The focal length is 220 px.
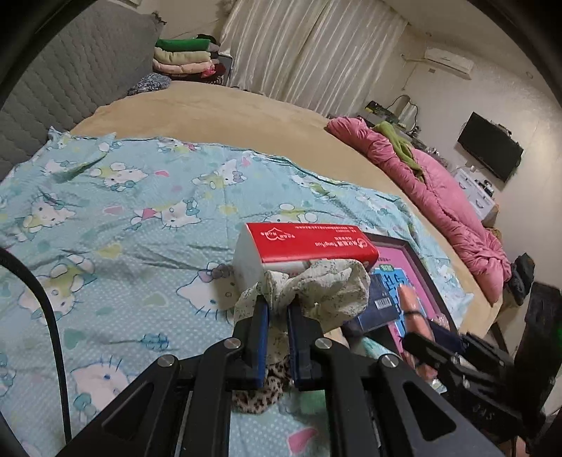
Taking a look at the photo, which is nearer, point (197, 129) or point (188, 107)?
point (197, 129)

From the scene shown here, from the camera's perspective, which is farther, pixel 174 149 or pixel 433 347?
pixel 174 149

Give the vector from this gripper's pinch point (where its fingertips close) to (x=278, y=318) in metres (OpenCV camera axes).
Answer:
(0.000, 0.004, -0.018)

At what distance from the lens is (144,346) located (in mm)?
168

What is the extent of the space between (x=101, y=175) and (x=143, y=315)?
0.31m

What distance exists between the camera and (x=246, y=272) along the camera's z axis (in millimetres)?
240

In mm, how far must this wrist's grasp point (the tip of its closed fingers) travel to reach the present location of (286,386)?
131

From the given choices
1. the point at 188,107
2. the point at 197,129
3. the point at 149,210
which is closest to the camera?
the point at 149,210

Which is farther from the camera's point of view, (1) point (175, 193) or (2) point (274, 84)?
(2) point (274, 84)

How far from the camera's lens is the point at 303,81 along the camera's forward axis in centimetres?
220.4

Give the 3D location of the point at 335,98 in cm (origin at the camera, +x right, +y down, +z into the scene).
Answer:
(80.8, -209.7, 248.5)

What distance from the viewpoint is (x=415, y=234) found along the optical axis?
1.855 feet

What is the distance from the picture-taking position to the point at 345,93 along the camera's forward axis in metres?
2.43

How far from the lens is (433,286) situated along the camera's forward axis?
1.273ft

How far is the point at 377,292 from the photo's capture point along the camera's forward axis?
0.26m

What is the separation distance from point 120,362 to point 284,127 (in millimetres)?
975

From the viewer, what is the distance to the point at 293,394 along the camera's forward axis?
193 millimetres

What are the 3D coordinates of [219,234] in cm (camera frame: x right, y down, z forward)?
(-9.0, -1.7, 31.7)

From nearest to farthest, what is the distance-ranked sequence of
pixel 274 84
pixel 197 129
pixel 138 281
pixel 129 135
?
pixel 138 281 → pixel 129 135 → pixel 197 129 → pixel 274 84

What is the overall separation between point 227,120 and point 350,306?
79.5 cm

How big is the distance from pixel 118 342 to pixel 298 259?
8.28 inches

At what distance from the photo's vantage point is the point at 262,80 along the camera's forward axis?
6.843ft

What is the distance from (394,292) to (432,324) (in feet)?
0.71

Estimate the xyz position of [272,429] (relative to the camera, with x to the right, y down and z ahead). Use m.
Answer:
(-0.007, 0.181, 0.156)

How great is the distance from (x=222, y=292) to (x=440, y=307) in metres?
0.44

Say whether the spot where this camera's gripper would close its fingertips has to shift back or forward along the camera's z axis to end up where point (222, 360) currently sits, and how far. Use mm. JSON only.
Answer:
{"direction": "back", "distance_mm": 62}

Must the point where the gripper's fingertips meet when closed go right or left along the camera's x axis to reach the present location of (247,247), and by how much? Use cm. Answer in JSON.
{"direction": "left", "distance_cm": 3.4}
